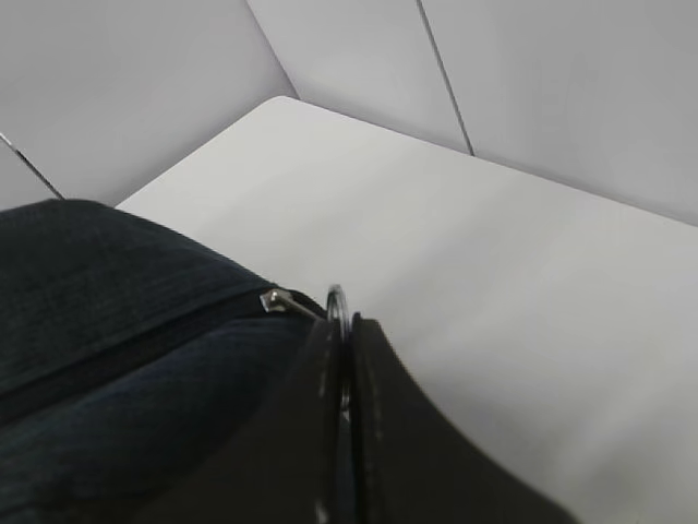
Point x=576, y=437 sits 8.9 inches from the camera.
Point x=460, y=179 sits 16.0 inches from the camera.
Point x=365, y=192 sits 17.9 inches from the camera.
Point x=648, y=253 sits 11.0 inches from the camera.
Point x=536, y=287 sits 11.7 inches from the camera.
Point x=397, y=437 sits 2.9 inches from the camera.
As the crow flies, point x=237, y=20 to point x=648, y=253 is 23.8 inches.
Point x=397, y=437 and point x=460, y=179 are 13.7 inches apart.
